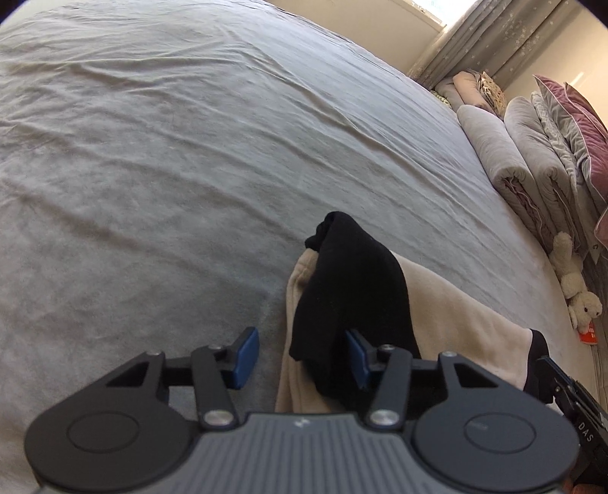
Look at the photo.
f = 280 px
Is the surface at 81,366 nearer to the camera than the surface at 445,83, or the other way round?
surface at 81,366
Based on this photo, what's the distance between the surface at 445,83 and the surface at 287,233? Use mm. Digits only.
2334
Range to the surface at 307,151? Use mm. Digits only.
288
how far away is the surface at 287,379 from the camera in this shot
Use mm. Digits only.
153
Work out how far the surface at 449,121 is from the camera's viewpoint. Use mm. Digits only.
904
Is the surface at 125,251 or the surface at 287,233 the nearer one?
surface at 125,251
